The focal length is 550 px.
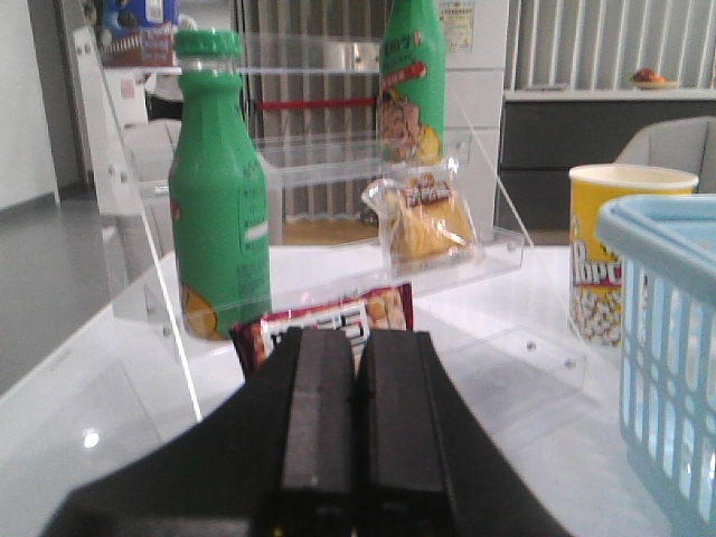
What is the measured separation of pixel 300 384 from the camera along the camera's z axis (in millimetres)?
92

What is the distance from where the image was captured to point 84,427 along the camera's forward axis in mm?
471

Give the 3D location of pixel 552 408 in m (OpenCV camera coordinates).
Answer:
(0.170, 0.145, 0.485)

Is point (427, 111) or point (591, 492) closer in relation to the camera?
point (591, 492)

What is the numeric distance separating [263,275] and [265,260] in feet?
0.038

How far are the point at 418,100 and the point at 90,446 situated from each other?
42.1cm

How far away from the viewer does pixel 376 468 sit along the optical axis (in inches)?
2.83

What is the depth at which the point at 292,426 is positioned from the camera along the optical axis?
80 millimetres

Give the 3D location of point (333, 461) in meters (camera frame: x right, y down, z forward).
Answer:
(-0.003, 0.030, 0.075)

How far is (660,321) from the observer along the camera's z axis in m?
0.356

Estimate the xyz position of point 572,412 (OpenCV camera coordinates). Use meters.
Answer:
(0.186, 0.147, 0.481)

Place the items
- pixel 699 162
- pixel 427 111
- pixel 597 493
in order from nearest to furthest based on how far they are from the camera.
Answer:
pixel 597 493 < pixel 427 111 < pixel 699 162

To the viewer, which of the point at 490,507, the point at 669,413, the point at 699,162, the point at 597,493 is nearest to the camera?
the point at 490,507

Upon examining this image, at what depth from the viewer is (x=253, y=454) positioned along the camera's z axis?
0.236ft

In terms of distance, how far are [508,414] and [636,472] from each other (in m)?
0.105

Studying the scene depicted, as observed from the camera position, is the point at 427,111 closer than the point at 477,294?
Yes

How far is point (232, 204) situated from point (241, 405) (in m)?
0.295

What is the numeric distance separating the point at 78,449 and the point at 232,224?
23.6cm

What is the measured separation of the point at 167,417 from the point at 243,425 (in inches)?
17.48

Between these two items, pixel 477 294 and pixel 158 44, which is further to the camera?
pixel 477 294

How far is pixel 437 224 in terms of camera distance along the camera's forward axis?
20.01 inches

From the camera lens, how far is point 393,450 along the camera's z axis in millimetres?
75

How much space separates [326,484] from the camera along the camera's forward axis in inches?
2.76
